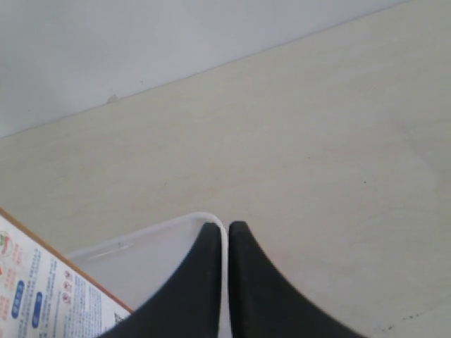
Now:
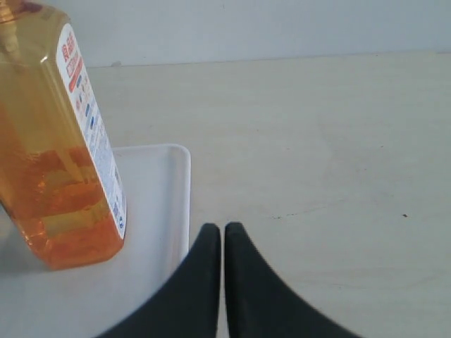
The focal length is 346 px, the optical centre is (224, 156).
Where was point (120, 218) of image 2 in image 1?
out of view
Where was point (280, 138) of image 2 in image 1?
[347, 166]
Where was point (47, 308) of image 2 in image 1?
out of view
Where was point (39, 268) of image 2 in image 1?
out of view
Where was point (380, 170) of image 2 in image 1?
out of view
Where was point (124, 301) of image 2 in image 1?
out of view
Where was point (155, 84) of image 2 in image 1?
[163, 117]
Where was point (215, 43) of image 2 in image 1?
[221, 41]
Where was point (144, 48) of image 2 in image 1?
[140, 74]
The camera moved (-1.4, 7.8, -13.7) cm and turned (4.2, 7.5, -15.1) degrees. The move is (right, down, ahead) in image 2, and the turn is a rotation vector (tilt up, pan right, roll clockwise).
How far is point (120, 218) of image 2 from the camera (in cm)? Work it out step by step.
Same point in image 1: out of view, so can't triangulate
Estimated depth ≈ 32.2 cm
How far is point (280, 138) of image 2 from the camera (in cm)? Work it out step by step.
Same point in image 1: (347, 166)
Lens distortion: small
Without the rotation = (347, 166) rotated by (-4.2, -7.5, 15.1) degrees = (289, 215)
Disparity in y = 215 - 138 = 77 px
Pixels from centre = 215 - 156 = 59 px
Depth = (focal length * move down - pixels from centre * move ahead) / disparity = (346 * 7.8 - 59 * (-13.7)) / 77 = (2698.8 - (-808.3)) / 77 = 3507.1 / 77 = 45.5 cm
